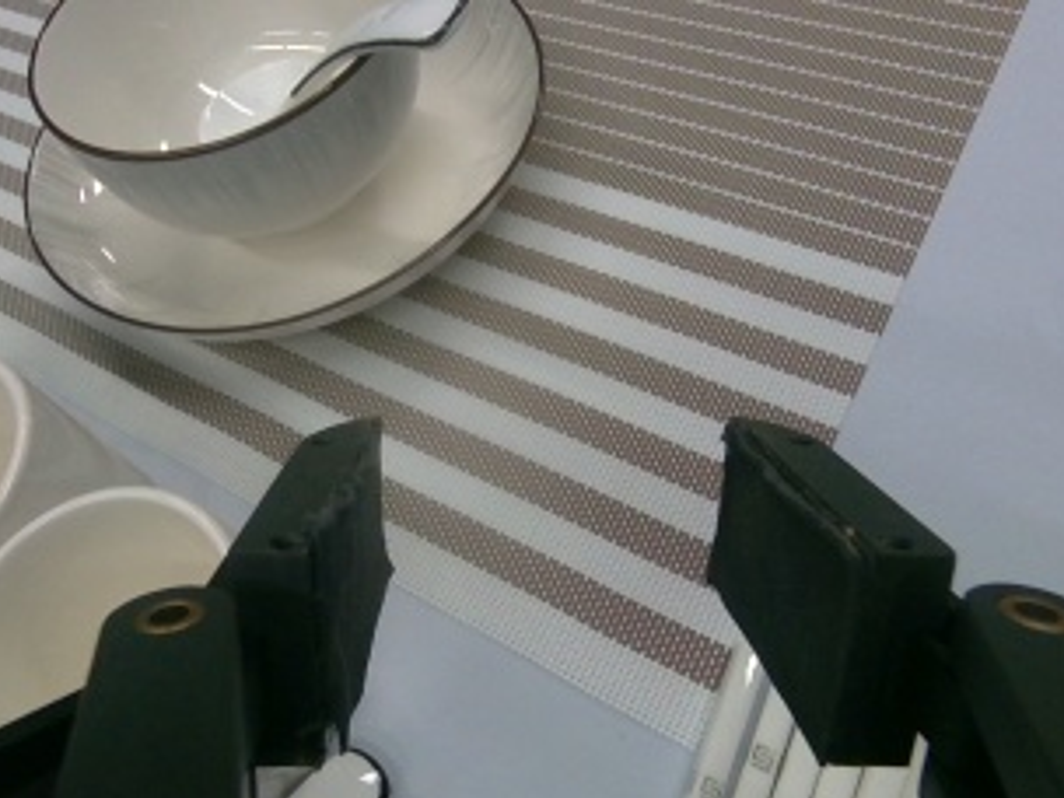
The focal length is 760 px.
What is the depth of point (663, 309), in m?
0.234
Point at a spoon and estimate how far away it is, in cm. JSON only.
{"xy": [372, 36], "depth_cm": 18.4}
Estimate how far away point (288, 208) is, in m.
0.219
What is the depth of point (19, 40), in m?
0.361
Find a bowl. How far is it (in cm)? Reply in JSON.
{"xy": [159, 78], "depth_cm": 25.8}
